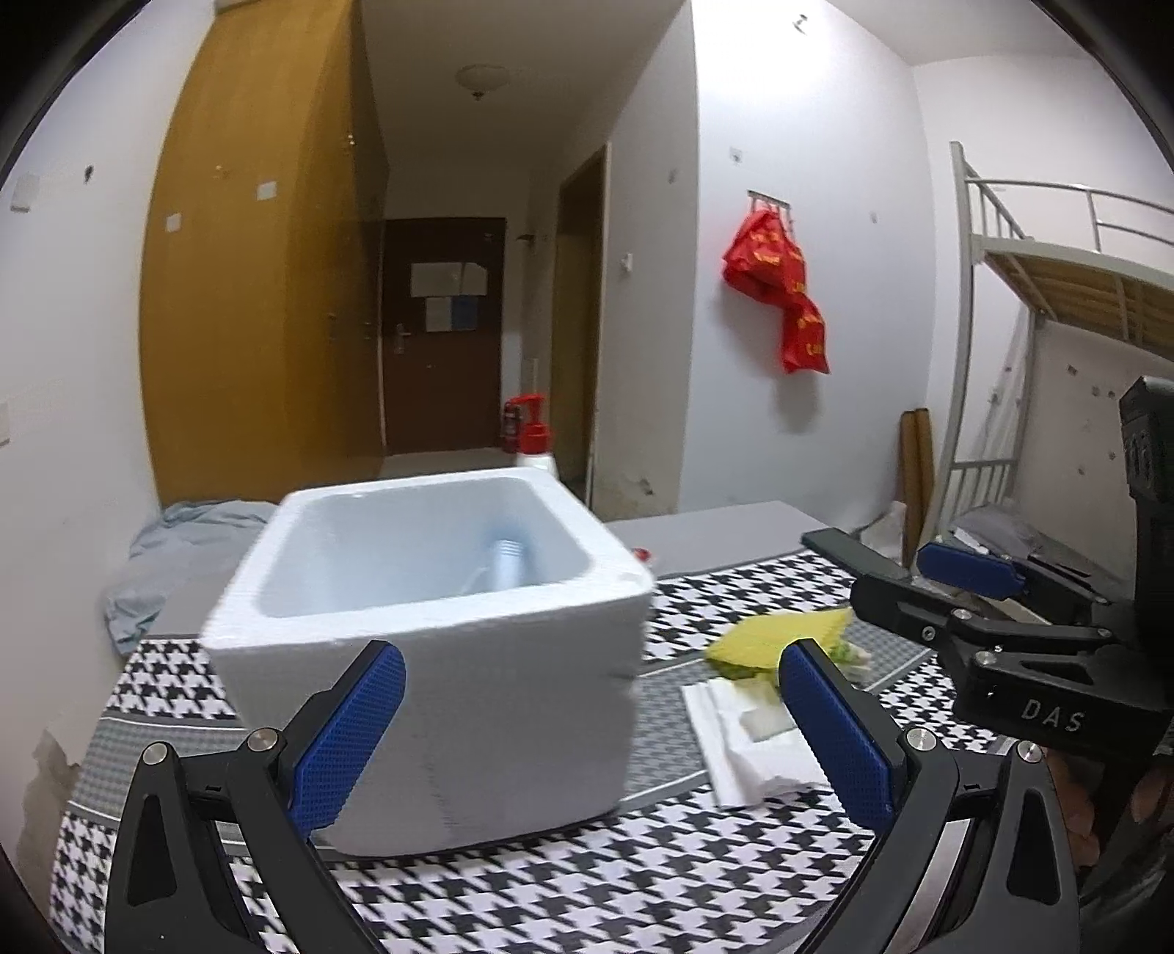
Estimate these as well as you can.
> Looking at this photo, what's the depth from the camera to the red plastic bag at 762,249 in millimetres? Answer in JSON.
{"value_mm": 1212}
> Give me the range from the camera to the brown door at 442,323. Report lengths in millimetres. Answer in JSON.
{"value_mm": 3385}
